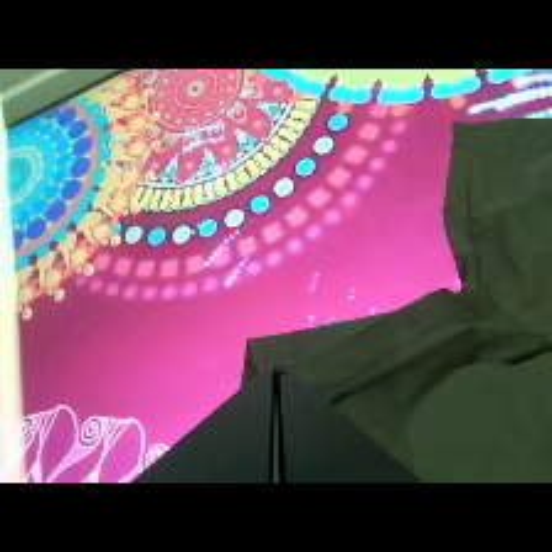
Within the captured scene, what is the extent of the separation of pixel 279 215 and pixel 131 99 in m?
0.319

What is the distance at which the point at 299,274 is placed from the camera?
1.975ft

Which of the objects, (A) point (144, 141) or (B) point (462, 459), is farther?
(A) point (144, 141)

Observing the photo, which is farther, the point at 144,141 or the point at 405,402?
the point at 144,141

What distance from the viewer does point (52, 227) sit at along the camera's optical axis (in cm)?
77.5

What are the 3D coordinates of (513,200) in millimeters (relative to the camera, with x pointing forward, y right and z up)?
(540, 234, 78)

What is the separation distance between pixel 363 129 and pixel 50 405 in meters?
0.461

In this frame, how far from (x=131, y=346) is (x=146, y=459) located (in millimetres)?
127

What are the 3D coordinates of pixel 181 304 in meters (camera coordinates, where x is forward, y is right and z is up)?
(0.647, -0.083, -0.020)

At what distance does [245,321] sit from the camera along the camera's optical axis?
606 mm

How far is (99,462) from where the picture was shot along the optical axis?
61.0cm

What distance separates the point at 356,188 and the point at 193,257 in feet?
0.636

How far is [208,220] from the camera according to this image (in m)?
0.677

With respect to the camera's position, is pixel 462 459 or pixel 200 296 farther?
pixel 200 296

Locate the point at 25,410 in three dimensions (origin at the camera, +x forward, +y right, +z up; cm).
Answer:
(67.3, -26.3, -14.2)

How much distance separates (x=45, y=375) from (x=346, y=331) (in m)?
0.356

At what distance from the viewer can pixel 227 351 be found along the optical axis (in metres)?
0.601

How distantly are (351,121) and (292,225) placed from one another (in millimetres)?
136

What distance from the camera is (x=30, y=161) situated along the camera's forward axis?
0.850m

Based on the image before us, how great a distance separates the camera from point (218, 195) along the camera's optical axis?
2.246ft

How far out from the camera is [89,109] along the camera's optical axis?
843 millimetres
